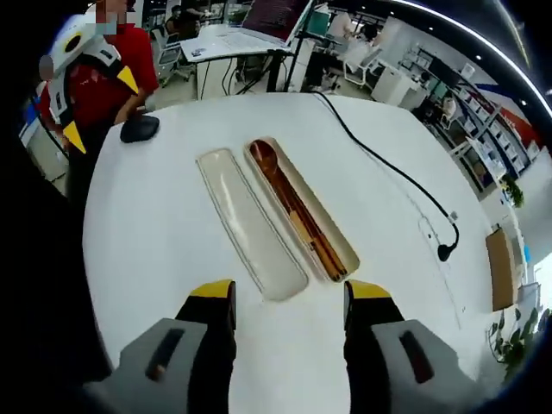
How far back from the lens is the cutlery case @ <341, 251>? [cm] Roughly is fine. 21
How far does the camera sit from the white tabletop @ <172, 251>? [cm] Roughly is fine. 18
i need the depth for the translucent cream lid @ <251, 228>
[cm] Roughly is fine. 22
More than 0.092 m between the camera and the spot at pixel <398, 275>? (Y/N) Y
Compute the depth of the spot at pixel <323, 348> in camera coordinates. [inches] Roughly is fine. 6
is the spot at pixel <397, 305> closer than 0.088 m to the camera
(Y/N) N
